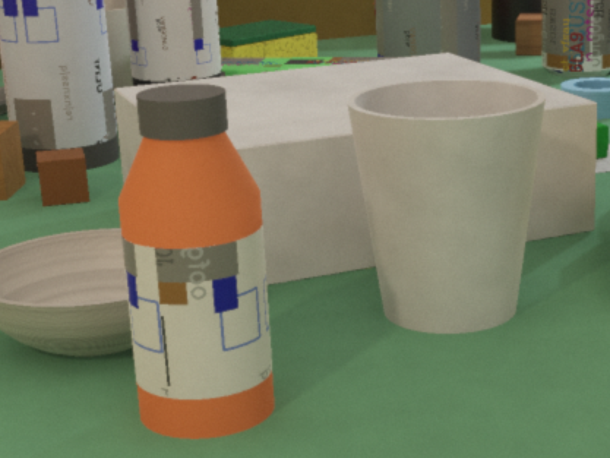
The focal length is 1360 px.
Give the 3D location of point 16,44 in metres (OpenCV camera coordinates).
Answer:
(-0.172, -0.110, 0.829)

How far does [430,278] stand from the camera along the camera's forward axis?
54.7cm

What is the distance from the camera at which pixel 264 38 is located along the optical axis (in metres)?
1.15

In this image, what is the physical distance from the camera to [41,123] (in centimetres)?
83.9

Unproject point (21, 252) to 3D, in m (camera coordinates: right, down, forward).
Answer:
(-0.123, 0.010, 0.597)

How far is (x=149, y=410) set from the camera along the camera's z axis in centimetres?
48.1

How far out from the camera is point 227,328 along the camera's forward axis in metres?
0.47

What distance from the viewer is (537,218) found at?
0.66 meters

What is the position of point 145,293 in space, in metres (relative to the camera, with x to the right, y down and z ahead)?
(-0.054, 0.022, 0.465)

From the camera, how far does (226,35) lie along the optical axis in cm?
115.2

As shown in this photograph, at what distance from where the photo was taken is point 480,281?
54.8 centimetres

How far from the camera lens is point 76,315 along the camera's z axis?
0.52m
